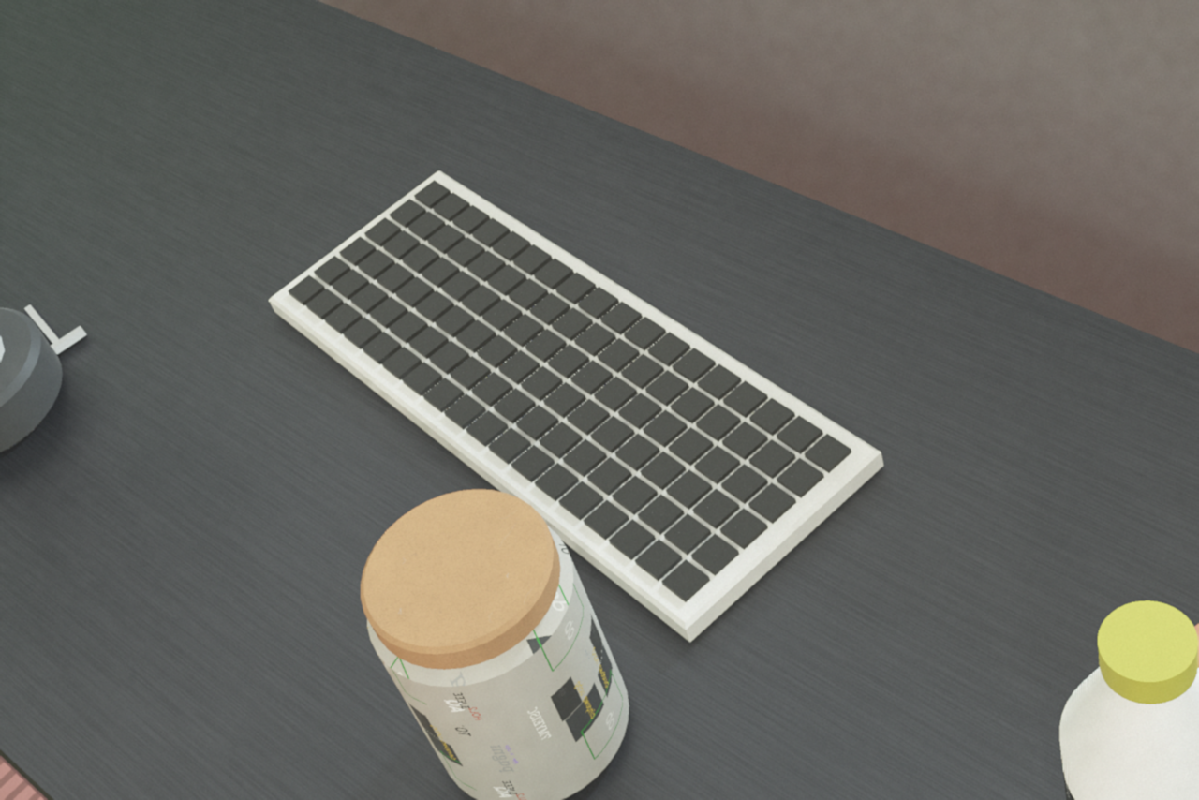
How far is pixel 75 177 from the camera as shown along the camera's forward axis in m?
1.192

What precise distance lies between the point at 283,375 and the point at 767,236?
0.922ft

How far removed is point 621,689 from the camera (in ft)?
2.625

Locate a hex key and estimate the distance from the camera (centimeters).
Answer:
(52, 334), 107.9 centimeters

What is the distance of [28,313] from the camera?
1.099m

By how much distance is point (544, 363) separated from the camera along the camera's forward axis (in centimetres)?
95.4

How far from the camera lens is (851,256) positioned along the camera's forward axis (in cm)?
97.1

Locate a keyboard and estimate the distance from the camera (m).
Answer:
(579, 400), 0.926 m

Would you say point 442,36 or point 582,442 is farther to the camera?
point 442,36

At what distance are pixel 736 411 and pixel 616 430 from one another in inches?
2.38

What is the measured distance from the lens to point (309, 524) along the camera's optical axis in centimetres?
93.8

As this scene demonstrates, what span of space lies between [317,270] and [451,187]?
94 millimetres

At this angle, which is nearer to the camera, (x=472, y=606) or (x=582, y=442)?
(x=472, y=606)

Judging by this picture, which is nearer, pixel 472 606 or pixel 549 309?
pixel 472 606

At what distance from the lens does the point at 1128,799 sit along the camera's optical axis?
23.18 inches

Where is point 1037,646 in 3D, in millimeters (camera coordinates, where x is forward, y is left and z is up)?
(787, -190, -107)

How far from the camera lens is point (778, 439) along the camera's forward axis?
2.888ft

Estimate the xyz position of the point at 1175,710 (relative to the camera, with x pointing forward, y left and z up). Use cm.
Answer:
(57.2, -18.1, -9.8)

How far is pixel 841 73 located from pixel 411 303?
0.511 meters
